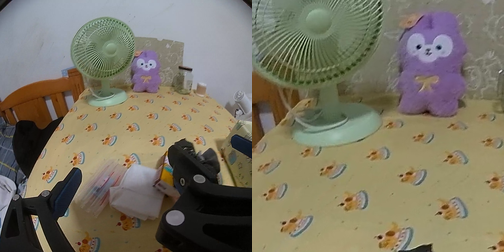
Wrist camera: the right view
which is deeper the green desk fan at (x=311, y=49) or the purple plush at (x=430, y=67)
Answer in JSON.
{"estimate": "purple plush"}
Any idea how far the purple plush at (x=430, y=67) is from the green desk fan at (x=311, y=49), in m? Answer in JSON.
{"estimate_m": 0.247}
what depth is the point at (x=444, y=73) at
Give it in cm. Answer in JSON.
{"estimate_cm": 52.9}
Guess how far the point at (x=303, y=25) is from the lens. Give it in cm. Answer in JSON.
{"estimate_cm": 35.3}
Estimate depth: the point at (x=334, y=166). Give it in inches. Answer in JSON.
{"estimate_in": 16.1}
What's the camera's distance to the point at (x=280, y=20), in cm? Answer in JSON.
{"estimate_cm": 35.0}
